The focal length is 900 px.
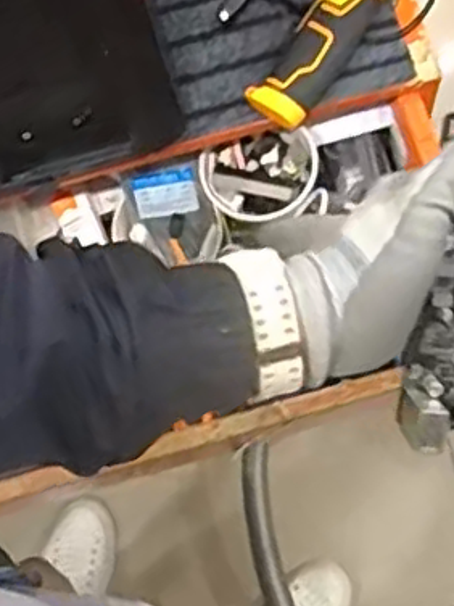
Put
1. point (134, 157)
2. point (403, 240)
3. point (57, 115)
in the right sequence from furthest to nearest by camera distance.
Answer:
point (134, 157) → point (57, 115) → point (403, 240)

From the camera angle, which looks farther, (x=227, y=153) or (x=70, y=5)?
(x=227, y=153)

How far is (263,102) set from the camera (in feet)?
2.46

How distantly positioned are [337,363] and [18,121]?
13.69 inches

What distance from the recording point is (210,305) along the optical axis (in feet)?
1.39

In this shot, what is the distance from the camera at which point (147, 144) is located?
29.86 inches

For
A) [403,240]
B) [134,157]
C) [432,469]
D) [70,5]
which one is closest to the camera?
[403,240]

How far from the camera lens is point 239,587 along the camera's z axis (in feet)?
4.52

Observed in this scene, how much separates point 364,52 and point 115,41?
267 millimetres

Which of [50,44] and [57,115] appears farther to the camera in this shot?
[57,115]

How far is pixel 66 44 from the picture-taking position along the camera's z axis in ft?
1.95

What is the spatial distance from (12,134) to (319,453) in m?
0.87

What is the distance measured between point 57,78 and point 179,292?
28.1 centimetres

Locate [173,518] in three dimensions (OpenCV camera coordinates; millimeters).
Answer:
(-83, 330, 1406)

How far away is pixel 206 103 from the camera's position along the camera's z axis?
780 millimetres

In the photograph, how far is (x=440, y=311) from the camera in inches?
19.17

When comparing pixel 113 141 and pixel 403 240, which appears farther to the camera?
pixel 113 141

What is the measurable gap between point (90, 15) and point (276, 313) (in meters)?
0.26

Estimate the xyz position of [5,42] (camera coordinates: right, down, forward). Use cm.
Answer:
(-14.3, -16.8, 57.6)

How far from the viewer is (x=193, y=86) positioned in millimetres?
784

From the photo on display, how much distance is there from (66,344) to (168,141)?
409 millimetres

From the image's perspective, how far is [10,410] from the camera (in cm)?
37.5

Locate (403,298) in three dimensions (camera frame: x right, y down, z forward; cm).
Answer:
(8.7, -0.2, 44.9)
